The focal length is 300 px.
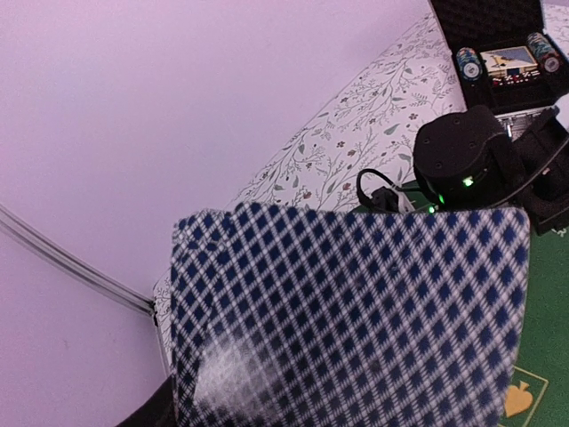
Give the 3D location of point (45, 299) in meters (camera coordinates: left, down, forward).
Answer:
(0.420, 0.159, 0.410)

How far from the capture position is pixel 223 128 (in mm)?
577

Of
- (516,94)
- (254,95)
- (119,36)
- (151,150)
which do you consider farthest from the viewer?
(254,95)

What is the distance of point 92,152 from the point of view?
1.563 feet

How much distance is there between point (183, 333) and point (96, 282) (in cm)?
63.0

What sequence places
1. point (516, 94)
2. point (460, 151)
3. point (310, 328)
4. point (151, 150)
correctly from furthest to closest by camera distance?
1. point (151, 150)
2. point (516, 94)
3. point (460, 151)
4. point (310, 328)

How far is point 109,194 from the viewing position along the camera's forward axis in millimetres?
524

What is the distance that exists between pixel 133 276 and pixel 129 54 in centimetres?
46.3

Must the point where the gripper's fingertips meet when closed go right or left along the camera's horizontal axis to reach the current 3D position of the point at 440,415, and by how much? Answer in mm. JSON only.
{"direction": "right", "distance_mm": 29}

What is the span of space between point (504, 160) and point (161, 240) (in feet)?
2.029

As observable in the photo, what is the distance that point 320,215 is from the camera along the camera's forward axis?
0.060 m

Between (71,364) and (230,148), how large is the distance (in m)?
0.500

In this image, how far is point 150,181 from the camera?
554 millimetres

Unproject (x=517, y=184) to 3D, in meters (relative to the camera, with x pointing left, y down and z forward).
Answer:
(-0.169, -0.018, 0.172)

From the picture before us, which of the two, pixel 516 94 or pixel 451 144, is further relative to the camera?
pixel 516 94

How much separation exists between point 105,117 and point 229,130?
0.803 ft

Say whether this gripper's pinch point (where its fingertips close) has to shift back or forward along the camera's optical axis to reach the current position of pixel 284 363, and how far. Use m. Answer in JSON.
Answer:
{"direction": "back", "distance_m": 0.039}

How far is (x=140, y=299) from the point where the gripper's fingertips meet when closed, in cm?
65.3

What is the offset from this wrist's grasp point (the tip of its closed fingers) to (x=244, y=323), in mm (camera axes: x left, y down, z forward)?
(8, -29, -35)

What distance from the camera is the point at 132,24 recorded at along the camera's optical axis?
0.414 meters

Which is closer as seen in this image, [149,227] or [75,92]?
[75,92]

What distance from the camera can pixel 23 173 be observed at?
42.0 cm

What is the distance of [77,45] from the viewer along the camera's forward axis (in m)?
0.384

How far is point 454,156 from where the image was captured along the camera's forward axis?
0.170 meters

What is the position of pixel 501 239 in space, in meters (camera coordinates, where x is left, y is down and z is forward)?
(-0.040, 0.005, 0.045)

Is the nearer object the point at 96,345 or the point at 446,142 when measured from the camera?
the point at 446,142

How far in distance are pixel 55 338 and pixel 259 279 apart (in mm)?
517
